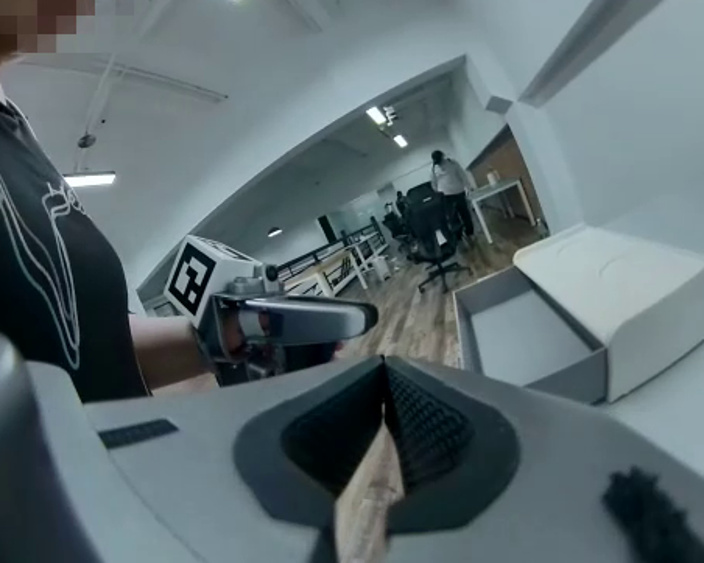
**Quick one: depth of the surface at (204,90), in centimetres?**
200.5 cm

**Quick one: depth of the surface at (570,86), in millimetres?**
755 mm

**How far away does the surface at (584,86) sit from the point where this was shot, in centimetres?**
64.6 cm

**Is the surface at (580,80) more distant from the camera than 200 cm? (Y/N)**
N

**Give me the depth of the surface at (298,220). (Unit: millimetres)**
5274 mm

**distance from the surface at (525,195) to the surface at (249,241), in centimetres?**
569.9 cm

